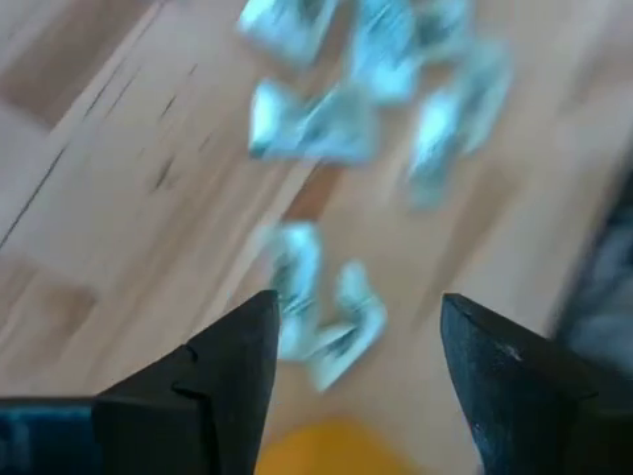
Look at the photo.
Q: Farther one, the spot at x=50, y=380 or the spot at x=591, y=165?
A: spot at x=591, y=165
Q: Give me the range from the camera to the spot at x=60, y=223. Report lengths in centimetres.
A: 14.6
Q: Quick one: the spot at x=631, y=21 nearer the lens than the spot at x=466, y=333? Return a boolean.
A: False
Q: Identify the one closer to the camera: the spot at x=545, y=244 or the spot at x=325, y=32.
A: spot at x=325, y=32
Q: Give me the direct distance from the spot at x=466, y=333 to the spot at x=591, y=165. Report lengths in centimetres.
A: 29.3
